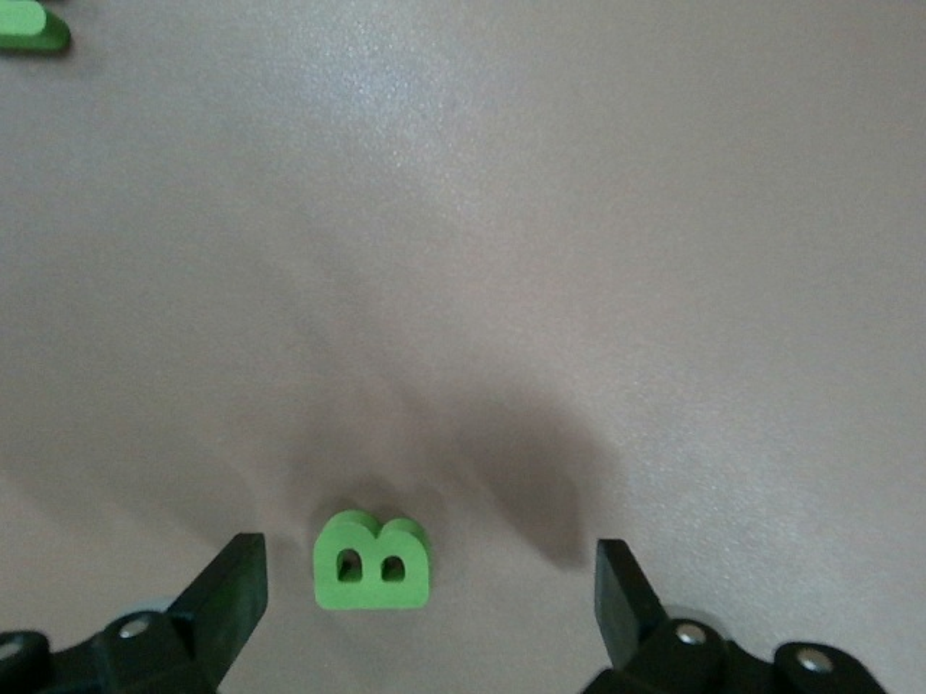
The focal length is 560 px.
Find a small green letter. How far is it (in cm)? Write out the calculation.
Position in the image: (371, 564)
Opposite edges: (314, 560), (428, 560)
Span in pixels = 428 - 314 = 114 px
True span ≈ 3.1 cm
Distance = focal length * true span / span in pixels = 560 * 3.1 / 114 = 15.2 cm
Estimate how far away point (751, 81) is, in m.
0.147
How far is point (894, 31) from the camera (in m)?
0.146
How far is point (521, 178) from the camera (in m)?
0.149
